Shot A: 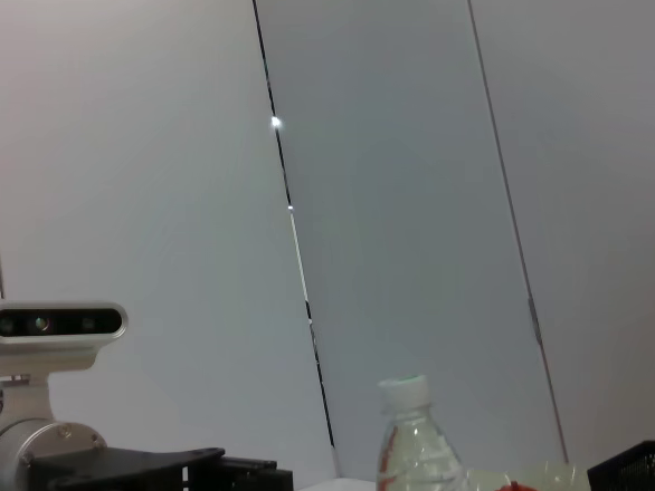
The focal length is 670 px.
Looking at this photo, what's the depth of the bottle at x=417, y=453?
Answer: Roughly 0.409 metres.
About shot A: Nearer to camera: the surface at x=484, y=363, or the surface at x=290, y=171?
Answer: The surface at x=484, y=363.
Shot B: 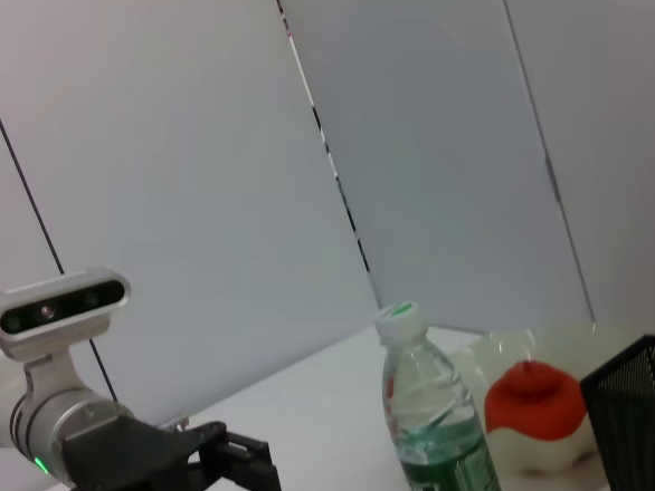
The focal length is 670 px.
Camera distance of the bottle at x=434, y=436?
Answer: Roughly 0.428 metres.
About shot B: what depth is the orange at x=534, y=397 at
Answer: Roughly 0.539 metres.
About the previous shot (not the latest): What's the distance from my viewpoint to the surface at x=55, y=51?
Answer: Roughly 0.901 metres.
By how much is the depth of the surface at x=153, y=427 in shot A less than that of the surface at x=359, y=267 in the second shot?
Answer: 0.157 metres.
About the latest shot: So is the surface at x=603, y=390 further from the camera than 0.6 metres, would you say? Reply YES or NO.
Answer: NO.
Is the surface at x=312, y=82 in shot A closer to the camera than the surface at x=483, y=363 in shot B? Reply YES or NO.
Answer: NO.
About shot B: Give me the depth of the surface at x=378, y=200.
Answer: Roughly 0.943 metres.
